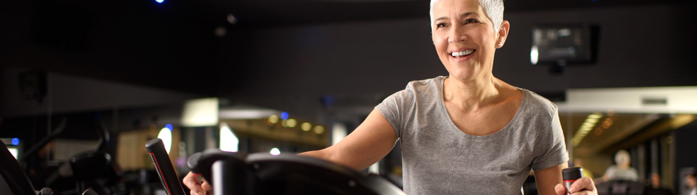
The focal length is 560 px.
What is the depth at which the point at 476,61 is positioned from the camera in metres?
1.35

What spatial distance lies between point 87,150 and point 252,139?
226cm

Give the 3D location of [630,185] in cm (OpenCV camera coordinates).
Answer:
(235, 73, 464)

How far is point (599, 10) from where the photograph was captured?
542 centimetres

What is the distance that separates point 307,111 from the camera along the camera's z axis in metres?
6.59

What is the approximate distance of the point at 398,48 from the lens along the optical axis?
5.75m

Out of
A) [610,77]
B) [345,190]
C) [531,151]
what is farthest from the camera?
[610,77]

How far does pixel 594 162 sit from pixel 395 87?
8.38 feet

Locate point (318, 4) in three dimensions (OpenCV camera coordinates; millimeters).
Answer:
(-293, -905, 5391)

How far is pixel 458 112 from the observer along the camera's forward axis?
1427mm

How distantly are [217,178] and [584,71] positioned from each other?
17.8 ft

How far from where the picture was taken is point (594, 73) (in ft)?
18.1

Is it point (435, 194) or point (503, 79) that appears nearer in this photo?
point (435, 194)

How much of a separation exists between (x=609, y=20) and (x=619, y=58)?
0.39m

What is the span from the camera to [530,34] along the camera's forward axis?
5461 millimetres

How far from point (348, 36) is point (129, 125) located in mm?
2415

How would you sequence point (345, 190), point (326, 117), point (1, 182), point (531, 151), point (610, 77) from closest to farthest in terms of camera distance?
point (345, 190), point (1, 182), point (531, 151), point (610, 77), point (326, 117)

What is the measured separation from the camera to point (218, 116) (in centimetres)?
674

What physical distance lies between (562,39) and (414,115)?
4.34 metres

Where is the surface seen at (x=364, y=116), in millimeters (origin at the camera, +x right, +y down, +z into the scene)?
(184, 217, 6328)

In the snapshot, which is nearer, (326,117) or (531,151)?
(531,151)

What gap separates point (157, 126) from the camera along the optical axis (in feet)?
19.9

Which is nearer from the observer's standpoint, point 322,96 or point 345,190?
point 345,190
